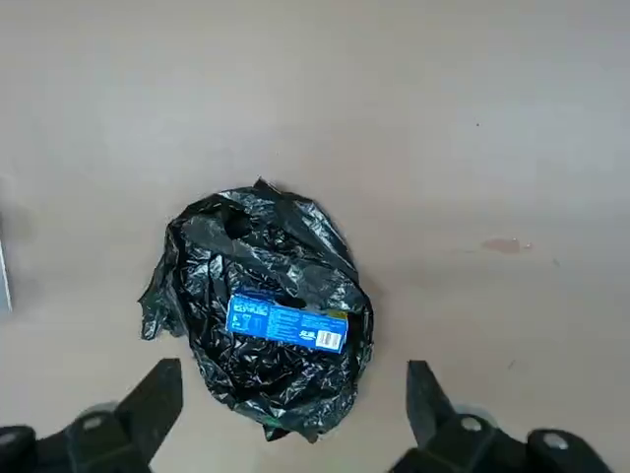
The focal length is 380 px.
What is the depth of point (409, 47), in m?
0.550
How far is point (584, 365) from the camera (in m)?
0.641
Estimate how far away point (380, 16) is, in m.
0.542
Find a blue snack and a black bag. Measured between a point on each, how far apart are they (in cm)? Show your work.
Blue snack: at (286, 322), depth ≈ 56.3 cm
Black bag: at (276, 237), depth ≈ 51.6 cm
Gap in the image plane ≈ 12.5 cm
Depth gap = 56.3 − 51.6 = 4.7 cm
Straight-line distance = √(gap in the image plane² + depth gap²) = √(12.5² + 4.7²) = 13.4 cm
